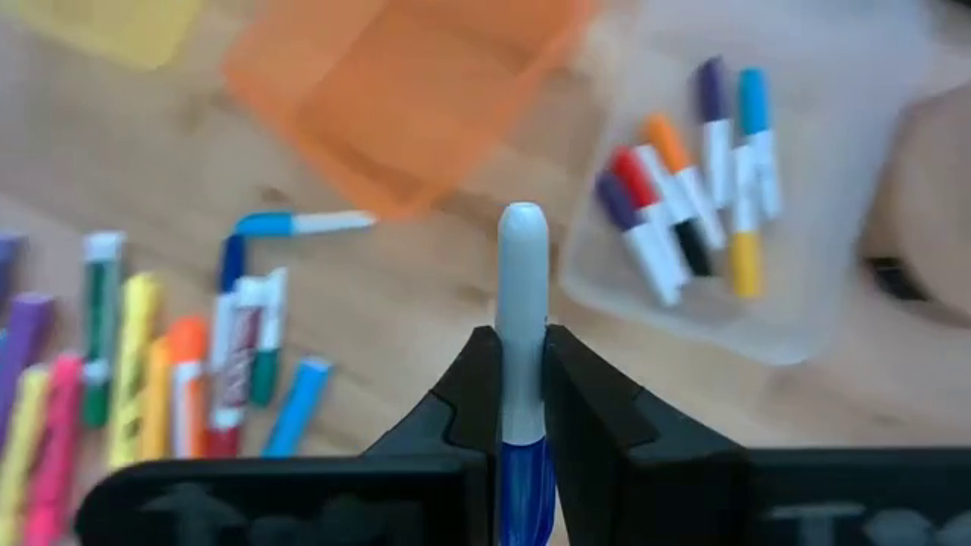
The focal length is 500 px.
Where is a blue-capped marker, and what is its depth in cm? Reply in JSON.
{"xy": [753, 88], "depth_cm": 28.3}
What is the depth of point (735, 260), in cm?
28.6
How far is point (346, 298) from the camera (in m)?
0.312
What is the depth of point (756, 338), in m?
0.292
